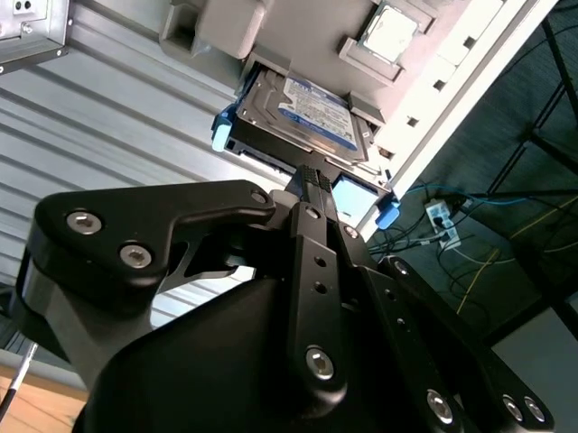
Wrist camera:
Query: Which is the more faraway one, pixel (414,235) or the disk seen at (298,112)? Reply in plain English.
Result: Comparing the disk seen at (298,112) and pixel (414,235), the more distant object is pixel (414,235).
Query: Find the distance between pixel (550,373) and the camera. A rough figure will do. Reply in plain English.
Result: Relative to the camera, pixel (550,373) sits at a depth of 1.4 m.
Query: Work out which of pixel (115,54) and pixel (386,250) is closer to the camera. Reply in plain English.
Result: Checking pixel (115,54) against pixel (386,250), the one with less depth is pixel (115,54).
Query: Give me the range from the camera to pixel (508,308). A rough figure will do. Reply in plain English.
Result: Pixel (508,308) has a depth from the camera of 1.6 m.
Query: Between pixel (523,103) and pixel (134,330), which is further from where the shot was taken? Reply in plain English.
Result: Of the two, pixel (134,330) and pixel (523,103), the farther is pixel (523,103).
